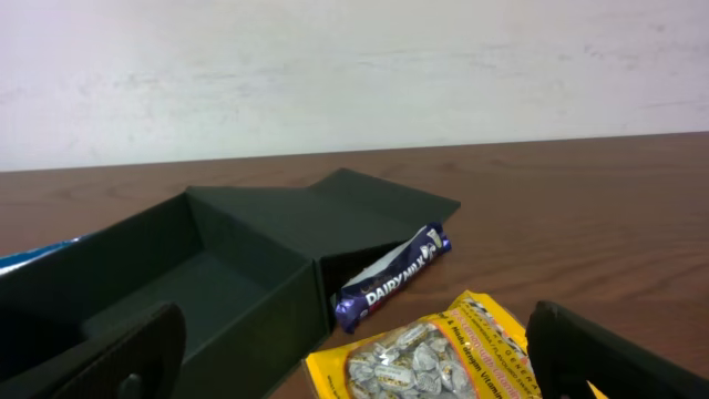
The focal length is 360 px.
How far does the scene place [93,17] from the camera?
1.758ft

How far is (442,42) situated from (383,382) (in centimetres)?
44.8

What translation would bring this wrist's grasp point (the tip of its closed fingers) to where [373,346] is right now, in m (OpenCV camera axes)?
(0.016, 0.069, 0.155)

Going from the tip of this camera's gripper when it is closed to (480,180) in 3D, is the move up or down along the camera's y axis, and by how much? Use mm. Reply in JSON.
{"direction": "up", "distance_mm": 59}

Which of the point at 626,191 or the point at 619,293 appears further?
the point at 626,191

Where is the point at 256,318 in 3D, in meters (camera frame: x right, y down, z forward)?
(-0.060, 0.076, 0.227)

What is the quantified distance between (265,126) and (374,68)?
0.20m

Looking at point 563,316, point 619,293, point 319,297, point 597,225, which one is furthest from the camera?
point 597,225

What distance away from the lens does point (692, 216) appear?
0.38m

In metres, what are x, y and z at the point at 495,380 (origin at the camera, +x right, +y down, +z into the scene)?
(0.087, 0.110, 0.216)

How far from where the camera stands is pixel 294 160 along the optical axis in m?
0.60

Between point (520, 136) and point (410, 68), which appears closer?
point (410, 68)

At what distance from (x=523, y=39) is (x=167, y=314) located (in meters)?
0.55

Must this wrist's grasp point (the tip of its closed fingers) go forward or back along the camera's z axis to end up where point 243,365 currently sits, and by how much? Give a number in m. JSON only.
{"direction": "forward", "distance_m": 0.135}

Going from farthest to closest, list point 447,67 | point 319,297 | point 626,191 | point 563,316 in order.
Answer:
1. point 447,67
2. point 626,191
3. point 319,297
4. point 563,316

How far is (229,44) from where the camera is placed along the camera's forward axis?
534 millimetres

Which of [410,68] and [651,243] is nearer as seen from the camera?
[651,243]

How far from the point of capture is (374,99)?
0.55 meters

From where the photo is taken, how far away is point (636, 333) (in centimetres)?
27.0

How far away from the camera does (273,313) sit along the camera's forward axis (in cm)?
23.8

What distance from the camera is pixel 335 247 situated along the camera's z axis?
28.8 cm

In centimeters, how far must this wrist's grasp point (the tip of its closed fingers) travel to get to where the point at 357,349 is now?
17.3

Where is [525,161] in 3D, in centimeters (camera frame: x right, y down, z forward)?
(25.6, -5.4, 52.5)

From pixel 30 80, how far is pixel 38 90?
1.7 cm

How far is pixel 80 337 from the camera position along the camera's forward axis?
31.3cm

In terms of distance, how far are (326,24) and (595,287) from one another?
45.0cm

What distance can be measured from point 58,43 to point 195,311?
0.53m
